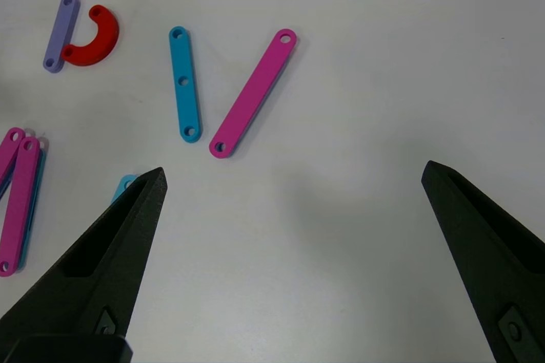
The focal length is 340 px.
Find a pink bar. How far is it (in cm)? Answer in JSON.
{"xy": [272, 63], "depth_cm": 28.9}
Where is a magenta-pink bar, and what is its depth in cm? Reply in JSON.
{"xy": [23, 177], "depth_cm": 30.7}
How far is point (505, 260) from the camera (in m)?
0.081
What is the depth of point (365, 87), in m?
0.285
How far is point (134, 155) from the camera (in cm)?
30.7
